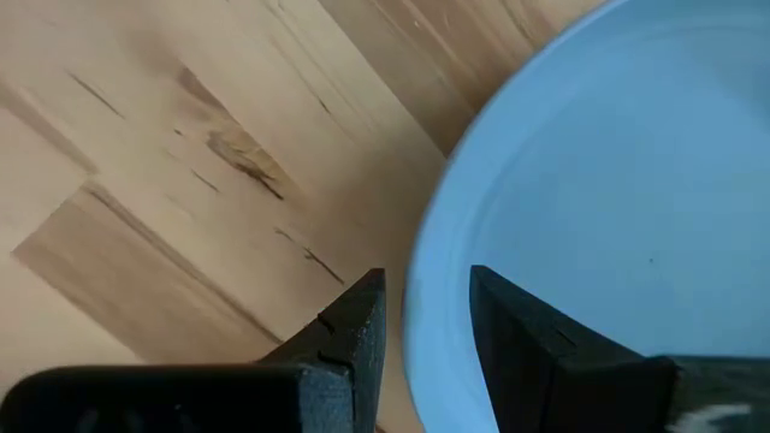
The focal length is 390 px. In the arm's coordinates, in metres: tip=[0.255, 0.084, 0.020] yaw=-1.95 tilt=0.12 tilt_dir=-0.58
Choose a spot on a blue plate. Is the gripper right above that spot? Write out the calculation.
Blue plate: at (603, 197)
Where the gripper would land: (423, 260)
Offset right in the picture ≈ 0.066 m
Offset up in the picture ≈ 0.018 m
Picture right, in the arm's axes = (cos(yaw), sin(yaw)) = (cos(-1.95), sin(-1.95)) = (-0.370, -0.929)
Picture up, in the arm's axes = (-sin(yaw), cos(yaw)) = (0.929, -0.370)
Move = offset right × picture right + offset up × picture up = 0.066 × (-0.370, -0.929) + 0.018 × (0.929, -0.370) = (-0.008, -0.068) m
Goal = tip + move = (0.255, 0.084) + (-0.008, -0.068) = (0.247, 0.016) m
Distance to move = √((-0.008)² + (-0.068)²) = 0.068 m
Lined up (within 0.02 m)? 0.068 ≥ 0.02, so no
